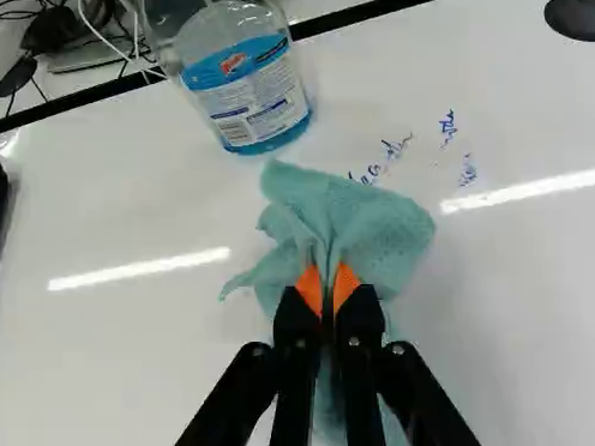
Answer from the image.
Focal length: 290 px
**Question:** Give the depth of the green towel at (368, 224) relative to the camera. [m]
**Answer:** ~0.157 m.

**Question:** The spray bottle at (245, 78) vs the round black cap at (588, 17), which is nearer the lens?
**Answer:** The spray bottle.

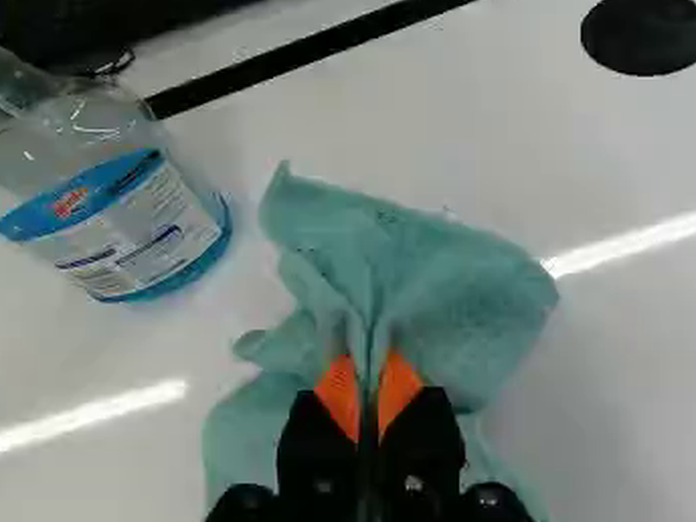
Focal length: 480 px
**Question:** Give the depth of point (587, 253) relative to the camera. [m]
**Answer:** ~0.297 m.

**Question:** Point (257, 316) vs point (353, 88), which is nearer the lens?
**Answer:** Point (257, 316).

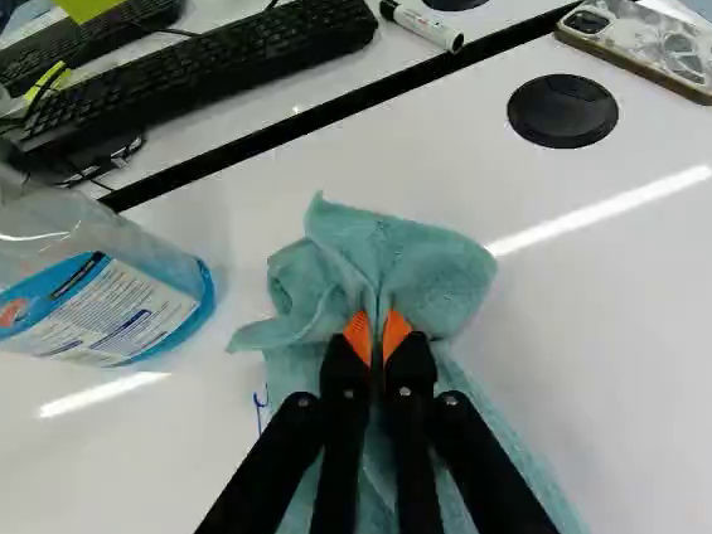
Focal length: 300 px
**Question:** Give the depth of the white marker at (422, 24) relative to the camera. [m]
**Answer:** ~0.317 m.

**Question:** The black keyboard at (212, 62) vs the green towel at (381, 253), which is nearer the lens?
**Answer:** The green towel.

